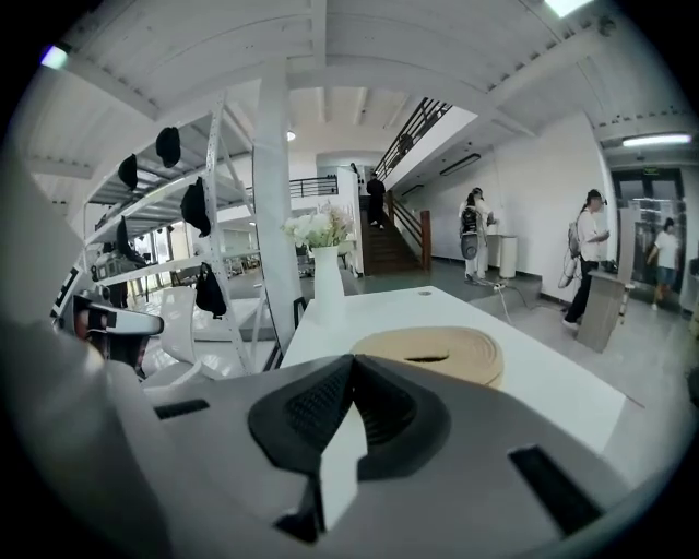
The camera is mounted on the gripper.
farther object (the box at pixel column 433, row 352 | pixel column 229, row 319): Pixel column 229, row 319
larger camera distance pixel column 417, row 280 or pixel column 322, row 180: Pixel column 322, row 180
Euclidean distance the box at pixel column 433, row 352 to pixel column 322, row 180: 22.8 ft
